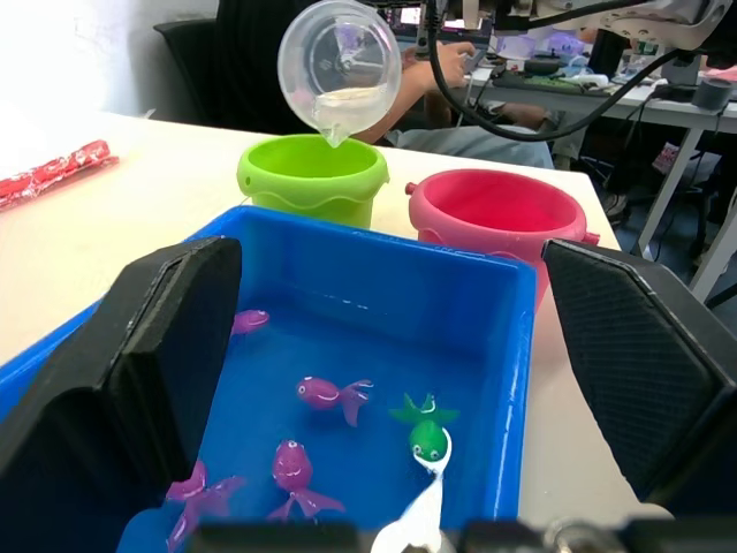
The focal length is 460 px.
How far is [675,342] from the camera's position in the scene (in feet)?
0.199

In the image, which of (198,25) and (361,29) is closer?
(361,29)

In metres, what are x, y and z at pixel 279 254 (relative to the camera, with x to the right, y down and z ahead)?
(-0.057, -0.013, 0.295)

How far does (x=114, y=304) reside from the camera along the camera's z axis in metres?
0.063

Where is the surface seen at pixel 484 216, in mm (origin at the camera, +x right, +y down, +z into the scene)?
(92, -45, 351)

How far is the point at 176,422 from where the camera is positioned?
6.4 cm

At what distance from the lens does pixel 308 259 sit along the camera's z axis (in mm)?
290

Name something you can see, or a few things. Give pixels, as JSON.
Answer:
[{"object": "person", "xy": [450, 65]}]

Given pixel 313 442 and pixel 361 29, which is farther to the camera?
pixel 361 29

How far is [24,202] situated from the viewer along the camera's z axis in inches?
19.12

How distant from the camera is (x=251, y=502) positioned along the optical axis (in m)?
0.190

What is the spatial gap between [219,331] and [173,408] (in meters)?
0.021

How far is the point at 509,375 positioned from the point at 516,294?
0.058 metres

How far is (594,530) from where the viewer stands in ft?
0.162

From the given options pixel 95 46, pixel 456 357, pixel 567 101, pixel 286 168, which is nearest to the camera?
pixel 456 357

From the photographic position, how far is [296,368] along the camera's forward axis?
264 millimetres

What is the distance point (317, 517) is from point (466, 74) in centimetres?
113.1
